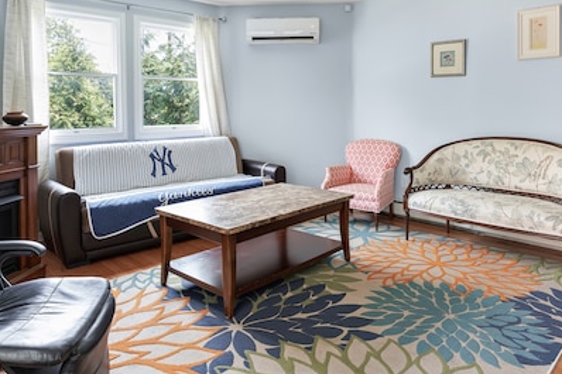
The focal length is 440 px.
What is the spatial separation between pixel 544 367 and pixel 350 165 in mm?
2983

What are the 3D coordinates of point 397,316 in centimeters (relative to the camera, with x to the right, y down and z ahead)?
(65, 72, 264)

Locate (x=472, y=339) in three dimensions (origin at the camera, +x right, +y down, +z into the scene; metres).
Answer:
(0.97, 0.77, 2.43)

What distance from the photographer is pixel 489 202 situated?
3.59 m

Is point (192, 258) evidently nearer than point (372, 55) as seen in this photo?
Yes

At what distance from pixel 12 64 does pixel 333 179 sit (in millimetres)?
3195

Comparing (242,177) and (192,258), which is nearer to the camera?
(192,258)

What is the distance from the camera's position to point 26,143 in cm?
285

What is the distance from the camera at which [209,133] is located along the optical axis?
5.06m

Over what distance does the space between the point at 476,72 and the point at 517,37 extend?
44 cm

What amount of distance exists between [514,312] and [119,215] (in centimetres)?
274

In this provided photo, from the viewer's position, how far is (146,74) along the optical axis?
4538 mm

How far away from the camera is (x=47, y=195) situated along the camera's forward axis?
3.38 metres

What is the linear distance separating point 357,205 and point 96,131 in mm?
2657

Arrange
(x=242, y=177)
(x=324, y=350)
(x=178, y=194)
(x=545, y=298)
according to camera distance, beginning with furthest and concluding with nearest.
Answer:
(x=242, y=177) > (x=178, y=194) > (x=545, y=298) > (x=324, y=350)

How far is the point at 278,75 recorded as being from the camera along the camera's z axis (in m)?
5.06

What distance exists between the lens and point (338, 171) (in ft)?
15.5

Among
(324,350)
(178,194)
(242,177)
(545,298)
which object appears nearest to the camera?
(324,350)

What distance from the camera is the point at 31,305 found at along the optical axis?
1694 mm

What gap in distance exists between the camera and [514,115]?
4.03m

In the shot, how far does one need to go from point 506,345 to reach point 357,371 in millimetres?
824

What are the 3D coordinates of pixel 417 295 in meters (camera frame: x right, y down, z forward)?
(0.84, 0.67, 2.94)

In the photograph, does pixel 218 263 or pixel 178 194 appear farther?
pixel 178 194
